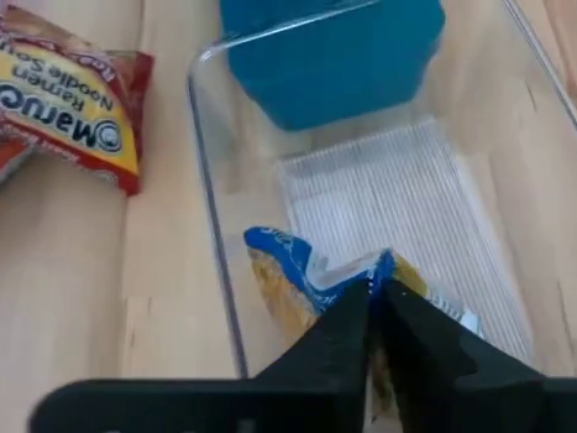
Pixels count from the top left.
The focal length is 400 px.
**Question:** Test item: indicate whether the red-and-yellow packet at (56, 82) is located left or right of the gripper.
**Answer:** Left.

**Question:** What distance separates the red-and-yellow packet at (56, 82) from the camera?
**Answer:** Roughly 9.0in from the viewpoint.

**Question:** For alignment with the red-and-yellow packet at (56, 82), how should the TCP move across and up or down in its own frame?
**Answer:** The gripper should go 6.9in to the left and 2.1in up.

